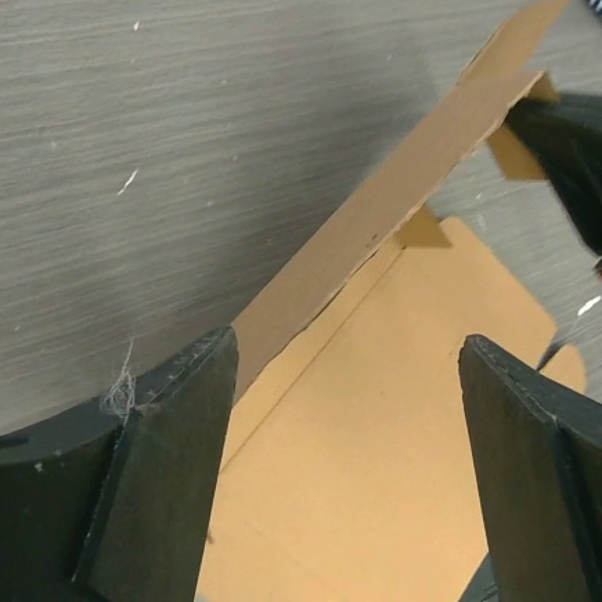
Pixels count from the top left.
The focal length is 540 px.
- Quick check: fingertips to the cardboard at (x=348, y=501), along the approach axis, how far (millimeters)?
- about 55 mm
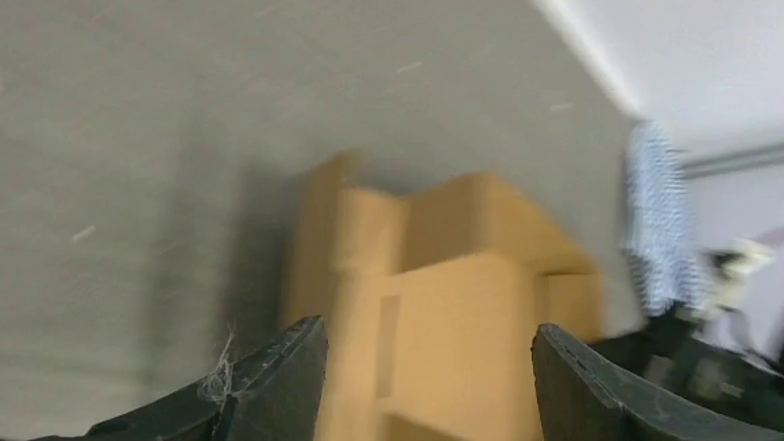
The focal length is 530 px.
- Quick check: fingertips to the box at (x=433, y=283), along the approach axis, how far (millimeters)?
- about 142 mm
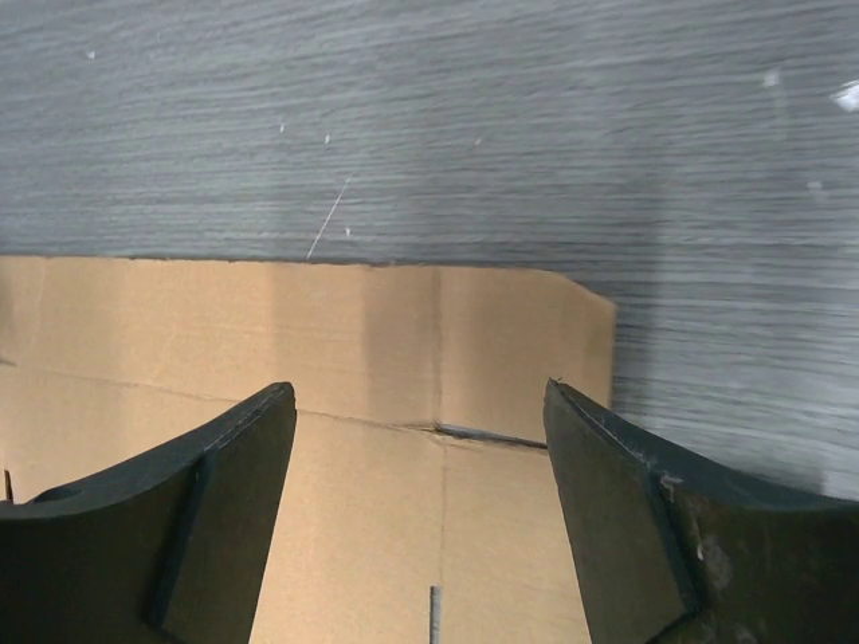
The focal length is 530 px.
- Quick check: fingertips to the cardboard at (x=124, y=352), along the approach axis, how far (millimeters)?
- about 67 mm
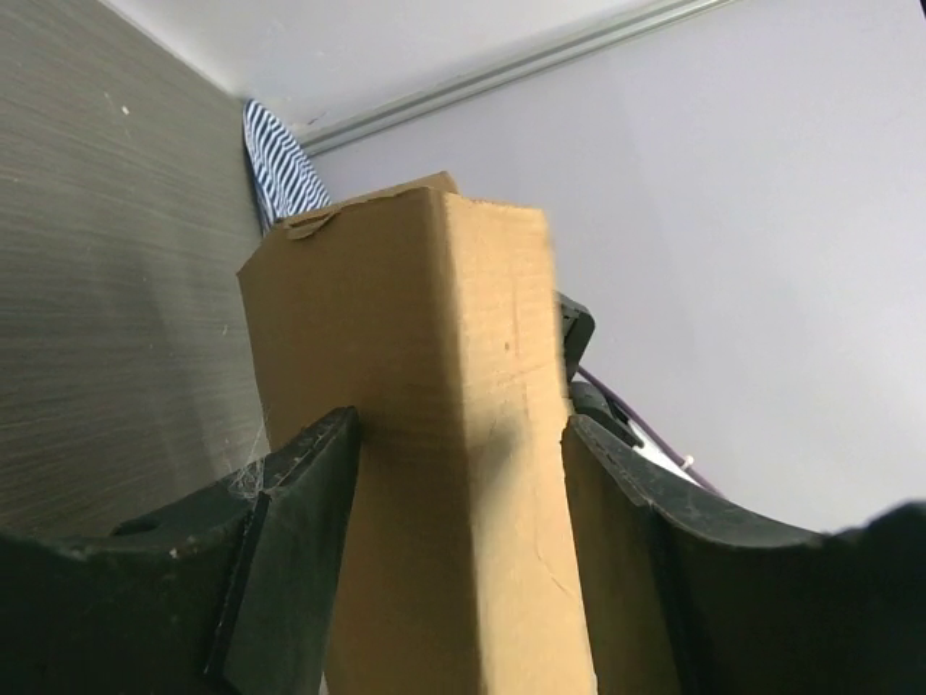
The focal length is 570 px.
- Quick check: fingertips to the cardboard at (x=410, y=312), along the approach axis, how far (millimeters)?
- about 8 mm
